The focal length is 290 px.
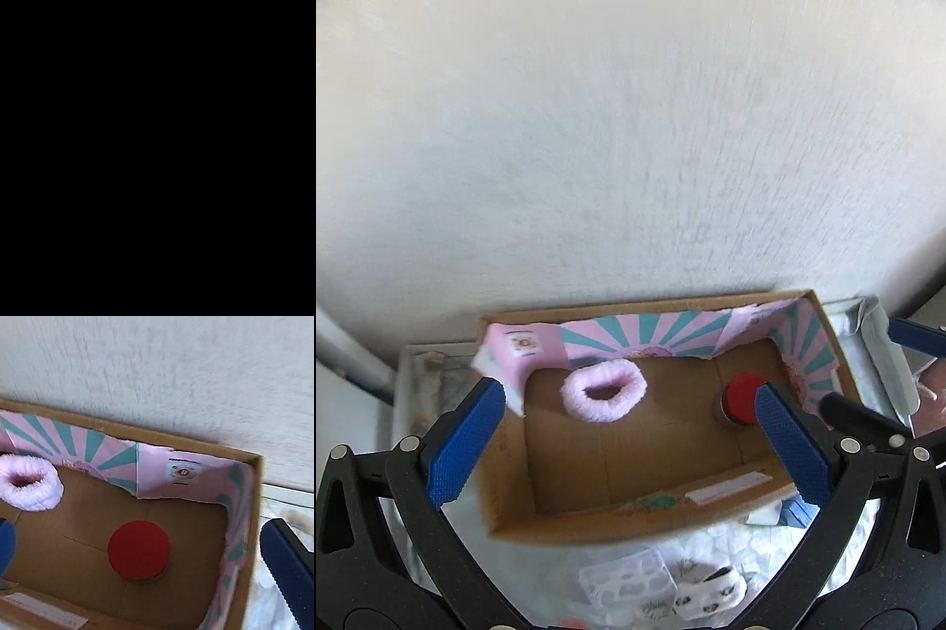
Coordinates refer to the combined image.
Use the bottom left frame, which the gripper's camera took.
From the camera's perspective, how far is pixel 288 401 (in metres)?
0.171

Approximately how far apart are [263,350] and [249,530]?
0.113m

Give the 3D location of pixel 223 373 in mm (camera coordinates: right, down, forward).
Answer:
(41, -59, 165)

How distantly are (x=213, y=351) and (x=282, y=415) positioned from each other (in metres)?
0.069

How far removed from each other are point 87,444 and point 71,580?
0.126m

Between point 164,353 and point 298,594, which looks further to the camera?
point 164,353

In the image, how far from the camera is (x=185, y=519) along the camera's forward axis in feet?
0.892

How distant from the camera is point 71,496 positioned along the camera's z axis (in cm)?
28.6

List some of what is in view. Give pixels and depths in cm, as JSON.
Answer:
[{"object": "scrunchie", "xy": [25, 484], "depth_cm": 26.4}, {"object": "jar", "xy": [139, 549], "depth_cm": 22.2}]

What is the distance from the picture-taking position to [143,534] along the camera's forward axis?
22.8 centimetres

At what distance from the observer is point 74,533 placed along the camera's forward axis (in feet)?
0.885

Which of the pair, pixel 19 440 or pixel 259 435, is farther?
pixel 19 440

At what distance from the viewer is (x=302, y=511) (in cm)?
26.5

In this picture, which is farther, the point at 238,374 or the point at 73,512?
the point at 73,512

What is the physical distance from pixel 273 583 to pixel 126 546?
5.60 inches

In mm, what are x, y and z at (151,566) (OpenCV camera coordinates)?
(-3, 72, 216)

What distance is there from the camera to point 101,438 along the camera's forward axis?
223 mm

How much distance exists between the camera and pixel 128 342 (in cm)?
16.1
